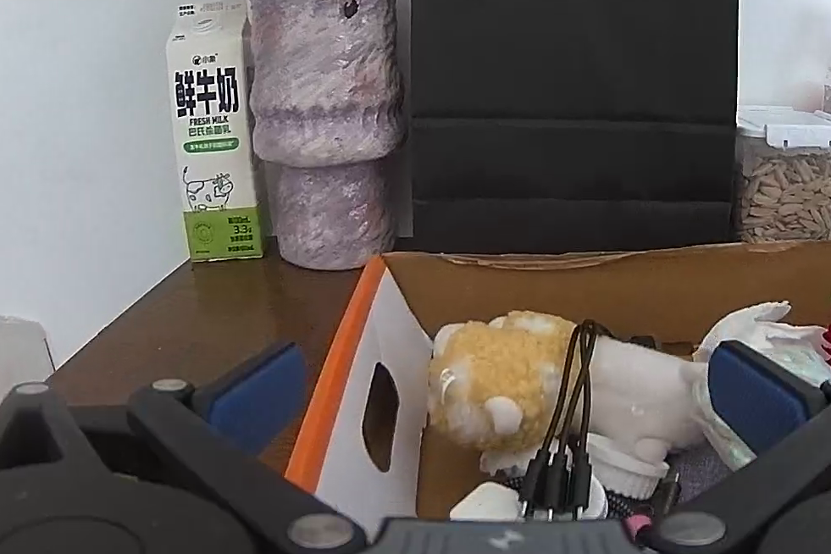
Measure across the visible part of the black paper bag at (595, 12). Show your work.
True span ≈ 25.1 cm
Edge pixels: (411, 11), (737, 14)
Span in the image = √((737 - 411)² + (14 - 11)²) = 326 px
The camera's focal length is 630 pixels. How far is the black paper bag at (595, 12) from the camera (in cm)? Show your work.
Depth = focal length · true span / span in the image = 630 · 25.1 / 326 = 48.5 cm
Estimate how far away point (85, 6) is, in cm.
58.1
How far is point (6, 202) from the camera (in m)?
0.65
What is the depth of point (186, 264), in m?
0.53
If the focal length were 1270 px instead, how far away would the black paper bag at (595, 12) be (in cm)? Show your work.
Depth = focal length · true span / span in the image = 1270 · 25.1 / 326 = 97.8 cm
